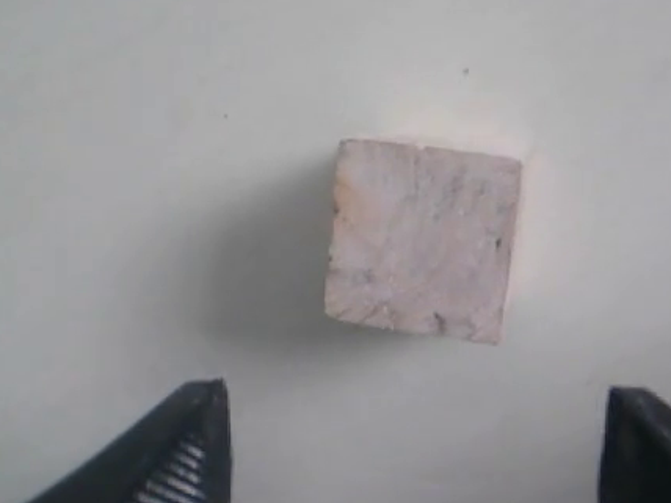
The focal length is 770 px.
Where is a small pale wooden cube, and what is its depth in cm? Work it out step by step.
Pixel: (424, 232)
Endpoints: (409, 331), (432, 148)
Size in the image = √((432 - 409)² + (331 - 148)²) = 184 px
True size ≈ 3.8 cm
Distance from the camera = focal length × true size / size in the image = 770 × 3.8 / 184 = 15.9 cm
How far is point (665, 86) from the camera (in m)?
0.182
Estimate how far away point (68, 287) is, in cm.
21.9
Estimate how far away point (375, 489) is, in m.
0.211
